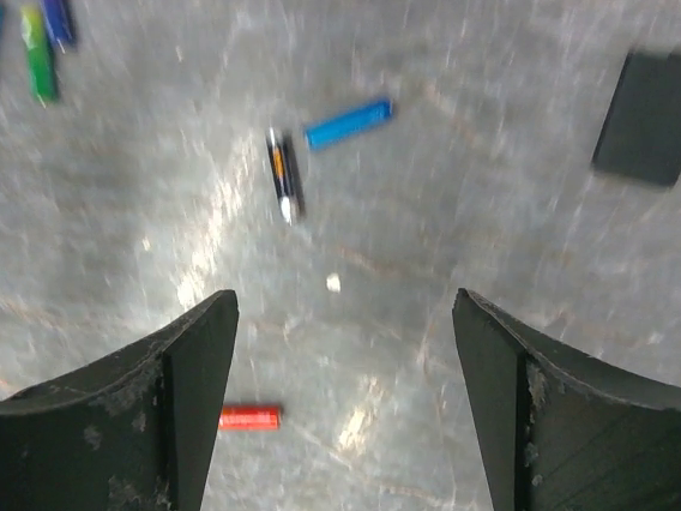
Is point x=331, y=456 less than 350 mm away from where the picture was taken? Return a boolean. True
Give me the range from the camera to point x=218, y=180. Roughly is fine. About 234 mm from the camera.
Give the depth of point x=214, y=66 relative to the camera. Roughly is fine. 227 mm, roughly.
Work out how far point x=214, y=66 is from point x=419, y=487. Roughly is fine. Best guess: 236 mm.
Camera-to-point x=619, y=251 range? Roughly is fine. Around 218 mm.
